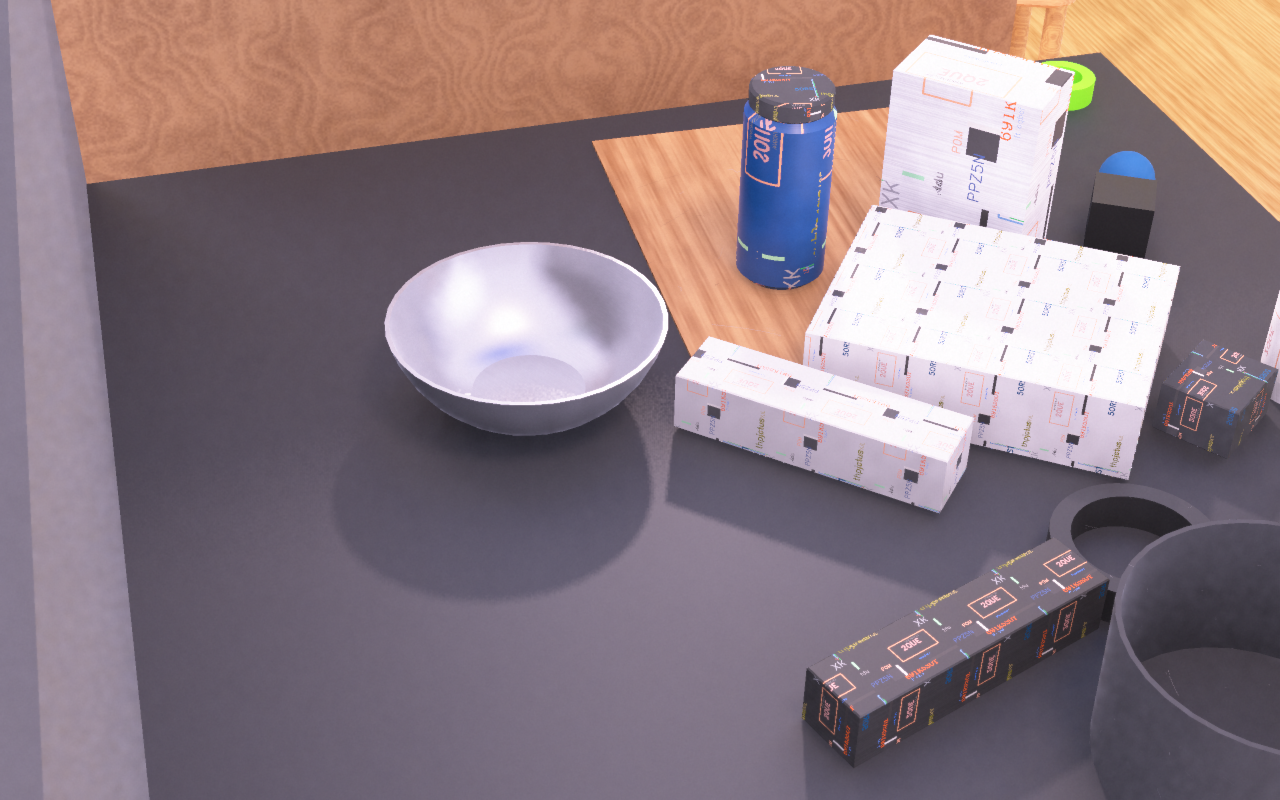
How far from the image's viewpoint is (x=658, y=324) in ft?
3.91

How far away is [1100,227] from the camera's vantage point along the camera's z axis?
4.413 feet

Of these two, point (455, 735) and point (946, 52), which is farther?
point (946, 52)

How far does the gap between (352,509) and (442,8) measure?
0.64 meters

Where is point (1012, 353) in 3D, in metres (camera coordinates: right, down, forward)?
(0.235, -0.029, 1.157)

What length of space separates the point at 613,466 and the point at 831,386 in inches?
5.76

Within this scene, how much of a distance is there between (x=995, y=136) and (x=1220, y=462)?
26.5 cm

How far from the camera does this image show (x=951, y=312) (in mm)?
1192

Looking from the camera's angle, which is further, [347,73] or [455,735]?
[347,73]

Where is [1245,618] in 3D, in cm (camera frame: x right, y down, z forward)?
(33.6, 12.1, 101.9)

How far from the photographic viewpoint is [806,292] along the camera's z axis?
1.31m

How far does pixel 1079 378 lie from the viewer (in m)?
1.14

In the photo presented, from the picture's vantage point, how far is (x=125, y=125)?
62.95 inches

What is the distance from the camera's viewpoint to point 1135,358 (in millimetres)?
1154

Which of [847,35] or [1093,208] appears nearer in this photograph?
[1093,208]

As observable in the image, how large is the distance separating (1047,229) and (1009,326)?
23.4cm

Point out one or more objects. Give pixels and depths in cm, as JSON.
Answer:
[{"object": "box", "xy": [1000, 333], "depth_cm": 117.4}]

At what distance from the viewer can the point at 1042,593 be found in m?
1.01
